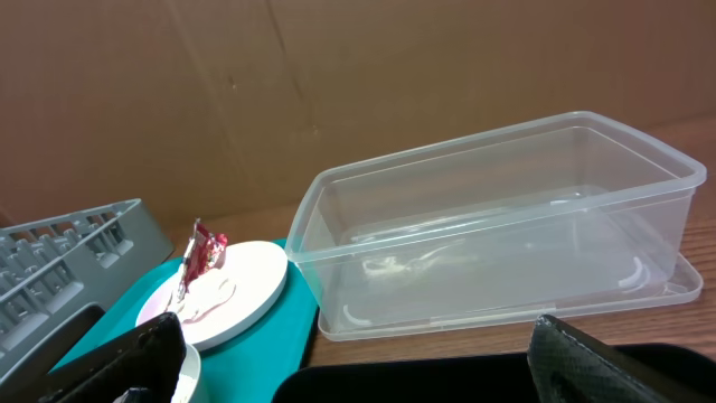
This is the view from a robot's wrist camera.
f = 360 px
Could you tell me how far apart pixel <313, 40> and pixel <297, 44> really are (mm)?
26
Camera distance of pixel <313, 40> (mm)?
536
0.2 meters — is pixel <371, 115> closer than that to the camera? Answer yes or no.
no
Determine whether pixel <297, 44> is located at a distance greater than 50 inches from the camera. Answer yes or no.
no
